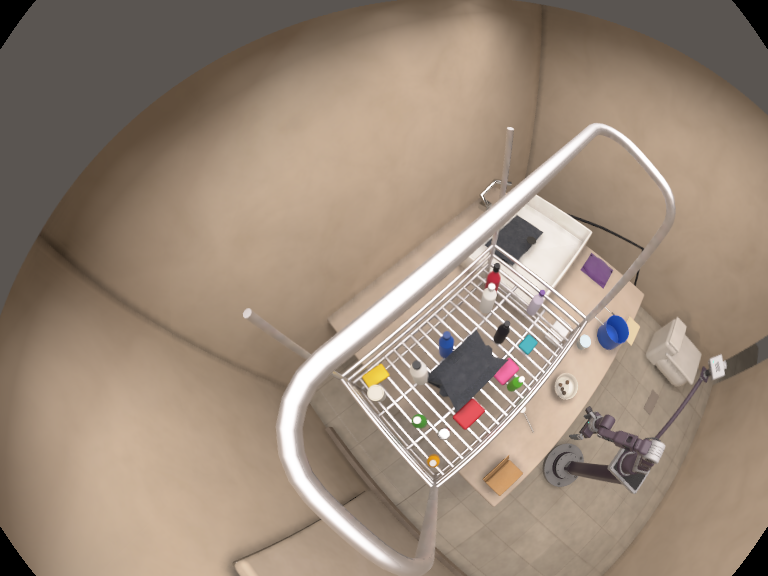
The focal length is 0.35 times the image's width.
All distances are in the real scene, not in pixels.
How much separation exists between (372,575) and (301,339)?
142.9 centimetres

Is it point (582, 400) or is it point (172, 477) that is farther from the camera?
point (582, 400)

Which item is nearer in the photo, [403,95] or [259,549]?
[259,549]

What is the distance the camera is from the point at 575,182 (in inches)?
75.22

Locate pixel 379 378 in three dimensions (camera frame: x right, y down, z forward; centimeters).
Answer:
(-2.1, 42.5, 123.2)

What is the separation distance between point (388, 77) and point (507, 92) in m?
1.060

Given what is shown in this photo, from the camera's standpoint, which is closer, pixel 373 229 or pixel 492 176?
pixel 373 229

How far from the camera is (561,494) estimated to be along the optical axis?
1.367m

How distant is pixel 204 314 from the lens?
42.76 inches

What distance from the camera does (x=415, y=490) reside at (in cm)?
167.1

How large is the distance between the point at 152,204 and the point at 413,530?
242.0 centimetres

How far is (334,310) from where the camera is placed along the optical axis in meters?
1.755

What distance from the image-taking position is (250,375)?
1541 mm

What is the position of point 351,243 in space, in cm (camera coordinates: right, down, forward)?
(-17.7, -24.3, 146.5)

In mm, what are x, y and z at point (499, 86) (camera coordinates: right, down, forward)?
(752, -1311, 1320)

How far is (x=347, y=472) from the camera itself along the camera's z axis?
163.1 cm

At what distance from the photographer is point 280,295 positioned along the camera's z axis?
1356mm

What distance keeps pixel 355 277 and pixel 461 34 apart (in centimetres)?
154.7

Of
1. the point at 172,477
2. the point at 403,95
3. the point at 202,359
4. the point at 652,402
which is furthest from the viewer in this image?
the point at 652,402

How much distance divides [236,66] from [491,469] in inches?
78.61

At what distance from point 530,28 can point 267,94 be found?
72.53 inches

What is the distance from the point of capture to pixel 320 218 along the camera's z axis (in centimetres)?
122.0

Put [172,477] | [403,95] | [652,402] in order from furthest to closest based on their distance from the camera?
[652,402] > [403,95] > [172,477]
